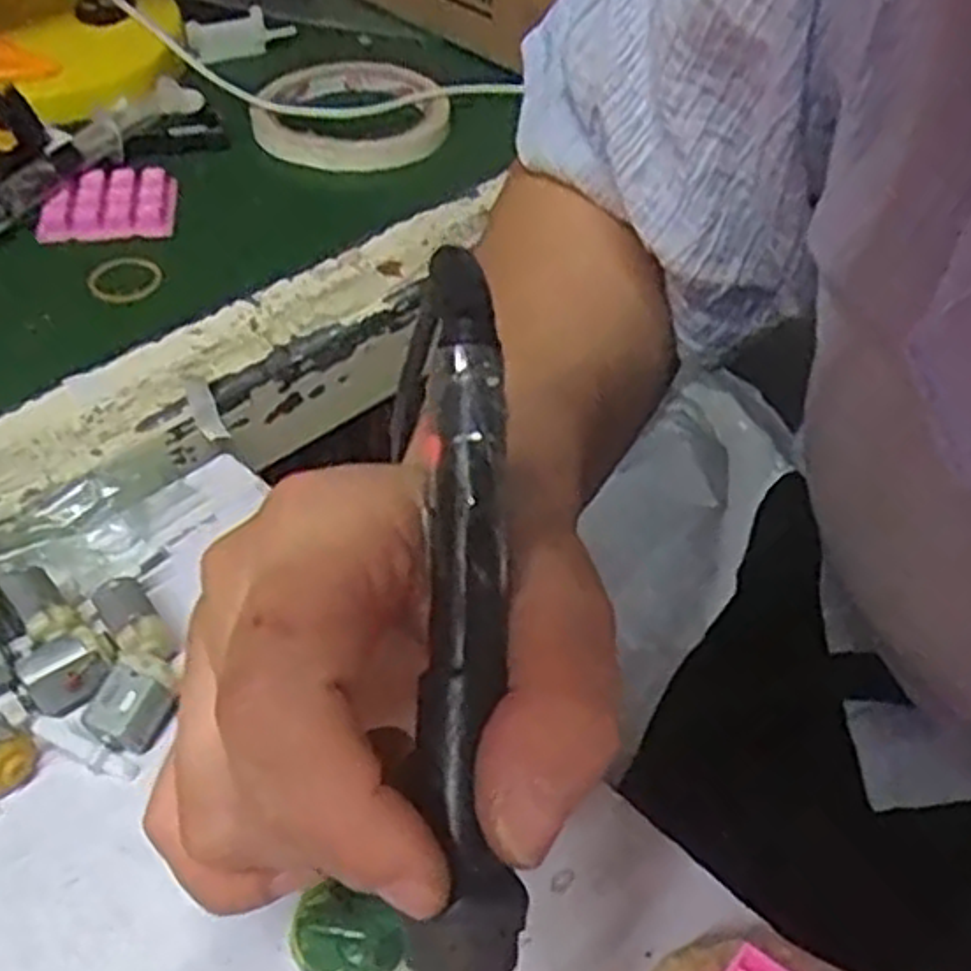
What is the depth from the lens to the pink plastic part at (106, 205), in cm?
47.8
